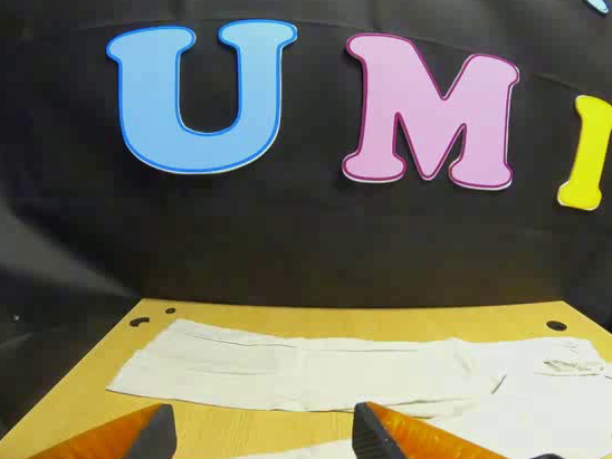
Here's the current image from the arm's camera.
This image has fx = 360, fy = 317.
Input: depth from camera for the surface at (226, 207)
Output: 61.8 centimeters.
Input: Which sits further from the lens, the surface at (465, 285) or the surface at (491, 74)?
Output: The surface at (465, 285).
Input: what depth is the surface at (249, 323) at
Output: 68.0 centimeters.
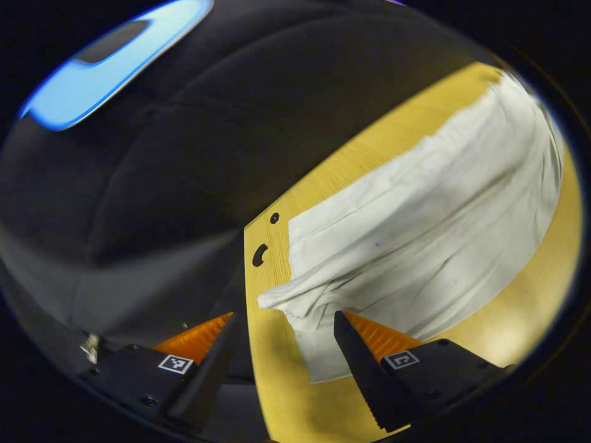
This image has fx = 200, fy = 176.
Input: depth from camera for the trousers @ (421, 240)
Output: 16.0 centimeters.
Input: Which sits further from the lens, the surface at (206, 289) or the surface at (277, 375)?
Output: The surface at (206, 289).
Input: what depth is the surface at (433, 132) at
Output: 21.6 centimeters.
